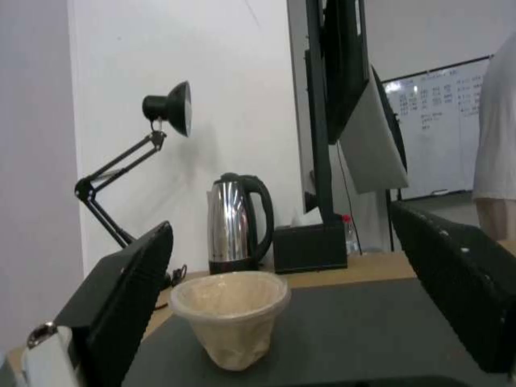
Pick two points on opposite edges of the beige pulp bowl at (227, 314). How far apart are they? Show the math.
Actual span ≈ 13.3 cm
Endpoints: (197, 339), (276, 275)
Span in pixels = √((276 - 197)² + (339 - 275)²) = 102 px
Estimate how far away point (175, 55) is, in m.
0.954
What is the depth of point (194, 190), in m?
0.942
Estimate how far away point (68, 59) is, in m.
1.005
